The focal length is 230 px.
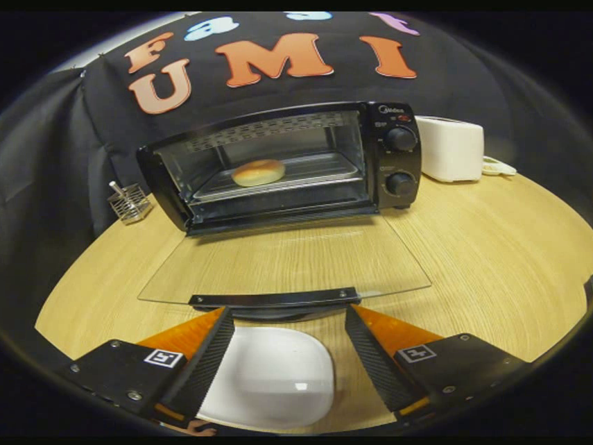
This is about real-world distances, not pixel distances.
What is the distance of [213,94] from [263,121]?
593mm

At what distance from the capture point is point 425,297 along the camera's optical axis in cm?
17.5

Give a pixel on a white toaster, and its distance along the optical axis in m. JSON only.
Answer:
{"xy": [451, 147], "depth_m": 0.312}

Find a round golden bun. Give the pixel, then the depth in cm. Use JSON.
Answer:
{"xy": [258, 172], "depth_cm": 29.7}

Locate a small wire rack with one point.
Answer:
(130, 202)

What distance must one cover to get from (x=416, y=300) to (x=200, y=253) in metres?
0.276

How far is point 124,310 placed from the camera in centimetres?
21.6

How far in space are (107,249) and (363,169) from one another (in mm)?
532

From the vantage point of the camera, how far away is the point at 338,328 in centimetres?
16.8

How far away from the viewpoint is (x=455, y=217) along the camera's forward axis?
264 mm

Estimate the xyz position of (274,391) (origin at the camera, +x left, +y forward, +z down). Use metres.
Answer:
(0.015, 0.121, 0.141)

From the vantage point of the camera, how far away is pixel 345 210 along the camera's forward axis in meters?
0.280

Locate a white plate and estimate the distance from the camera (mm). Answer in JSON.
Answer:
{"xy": [270, 377], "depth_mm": 132}

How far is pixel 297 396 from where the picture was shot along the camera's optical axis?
11.5 centimetres

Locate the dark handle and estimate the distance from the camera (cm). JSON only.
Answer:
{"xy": [273, 298], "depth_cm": 18.7}

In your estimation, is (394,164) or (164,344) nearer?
(164,344)

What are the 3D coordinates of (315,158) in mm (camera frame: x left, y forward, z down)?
(-33, 370, -124)

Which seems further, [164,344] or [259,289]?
[259,289]

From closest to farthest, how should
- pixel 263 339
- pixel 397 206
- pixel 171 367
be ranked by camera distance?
1. pixel 171 367
2. pixel 263 339
3. pixel 397 206

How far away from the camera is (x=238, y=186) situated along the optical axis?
0.305 metres

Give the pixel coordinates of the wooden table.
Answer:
[503, 265]

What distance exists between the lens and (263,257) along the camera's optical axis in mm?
265

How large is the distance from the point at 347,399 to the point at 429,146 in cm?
43.9
